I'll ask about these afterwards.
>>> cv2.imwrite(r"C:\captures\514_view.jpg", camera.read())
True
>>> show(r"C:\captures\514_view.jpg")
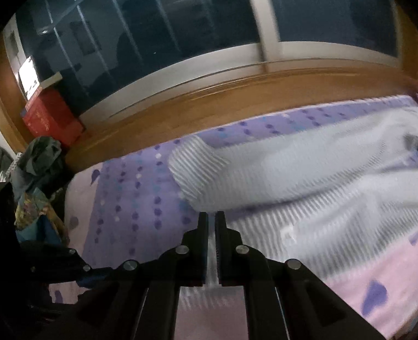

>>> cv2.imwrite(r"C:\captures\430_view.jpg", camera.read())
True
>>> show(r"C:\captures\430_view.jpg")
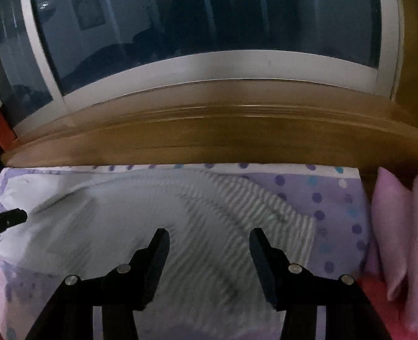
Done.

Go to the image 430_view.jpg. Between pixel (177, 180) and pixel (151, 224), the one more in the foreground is pixel (151, 224).
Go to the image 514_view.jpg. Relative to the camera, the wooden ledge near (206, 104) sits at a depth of 29 centimetres.
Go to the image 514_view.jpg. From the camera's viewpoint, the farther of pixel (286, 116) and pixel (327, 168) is pixel (286, 116).
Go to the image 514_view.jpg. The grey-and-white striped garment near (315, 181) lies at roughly 19 centimetres from the camera.
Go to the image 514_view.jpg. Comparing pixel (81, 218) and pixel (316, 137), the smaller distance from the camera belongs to pixel (316, 137).
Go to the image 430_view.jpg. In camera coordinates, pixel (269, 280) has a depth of 7 centimetres.
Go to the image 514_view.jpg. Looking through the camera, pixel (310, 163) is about 21 centimetres away.
